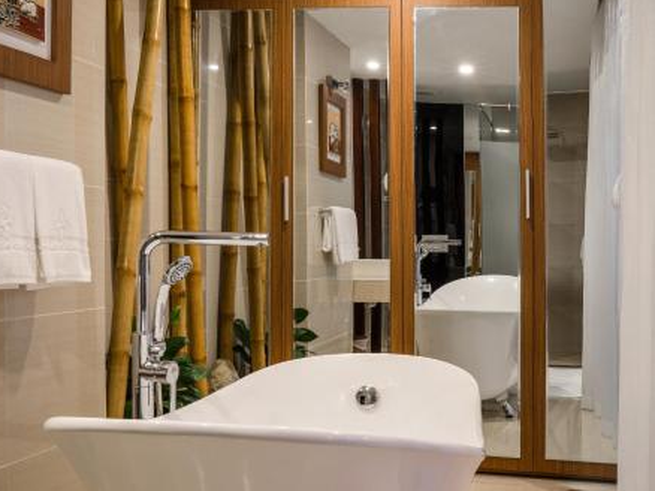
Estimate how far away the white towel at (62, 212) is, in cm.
220.9
